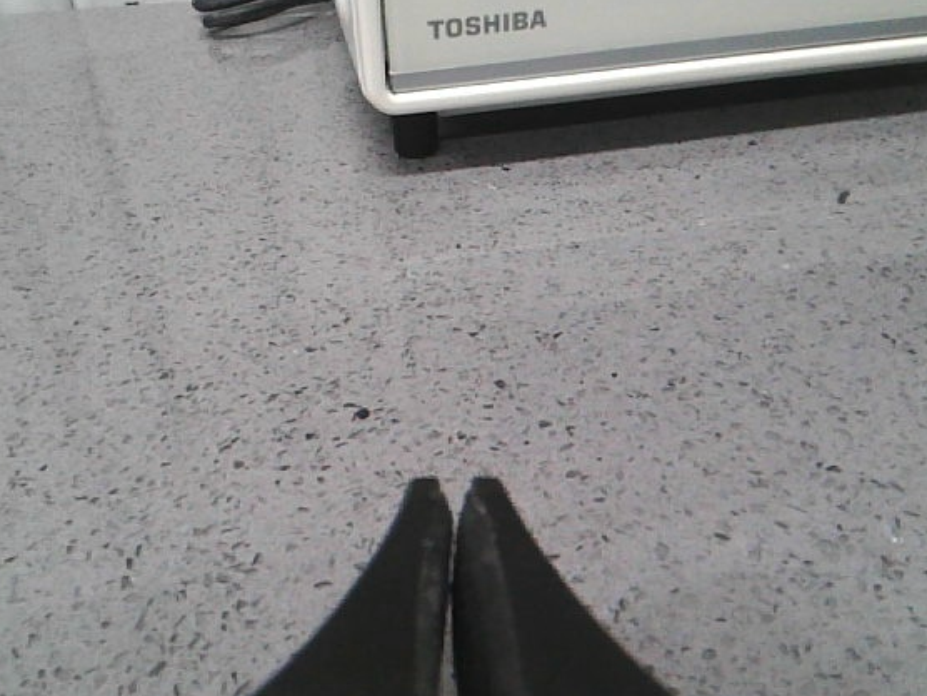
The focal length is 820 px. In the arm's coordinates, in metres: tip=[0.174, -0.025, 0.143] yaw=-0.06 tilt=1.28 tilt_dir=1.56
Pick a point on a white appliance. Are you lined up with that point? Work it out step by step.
White appliance: pixel (459, 24)
Going straight down, the gripper lands at: (484, 690)
Gap right in the image: about 0.002 m
Gap up in the image: about 0.210 m
Image right, in the arm's axes = (cos(yaw), sin(yaw)) = (cos(-0.06), sin(-0.06)) = (0.998, -0.060)
Image up, in the arm's axes = (-sin(yaw), cos(yaw)) = (0.060, 0.998)
Move = gap right * image right + gap up * image up = 0.002 * (0.998, -0.060) + 0.210 * (0.060, 0.998) = (0.015, 0.209) m
Goal = tip + move = (0.174, -0.025) + (0.015, 0.209) = (0.189, 0.184) m
Distance to move = sqrt(0.015^2 + 0.209^2) = 0.210 m
Lined up (within 0.02 m)? 0.210 >= 0.02, so no
